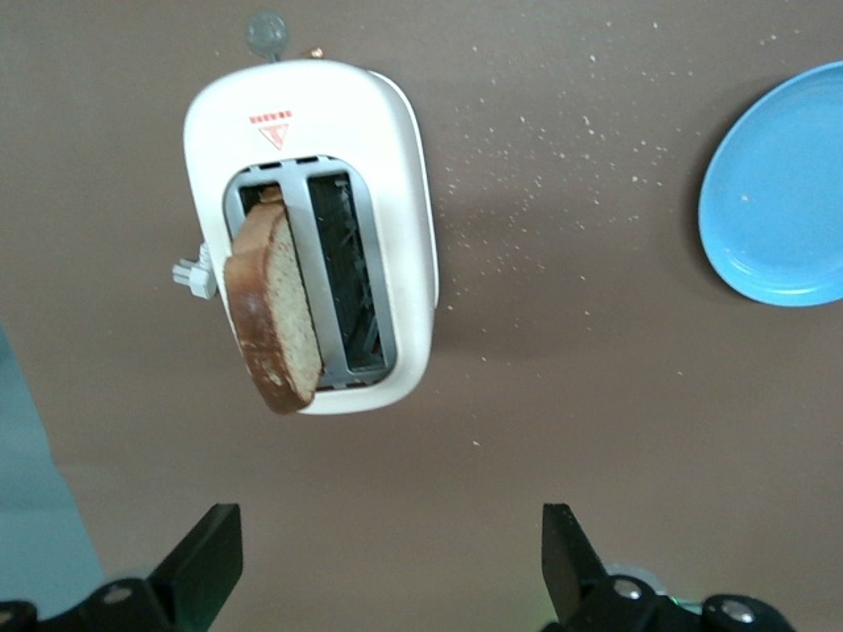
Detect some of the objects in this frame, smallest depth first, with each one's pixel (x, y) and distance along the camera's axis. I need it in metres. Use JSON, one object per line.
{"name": "bread slice", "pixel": [269, 308], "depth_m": 0.247}
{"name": "white toaster", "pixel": [341, 142], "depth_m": 0.284}
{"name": "blue plate", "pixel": [771, 202], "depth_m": 0.438}

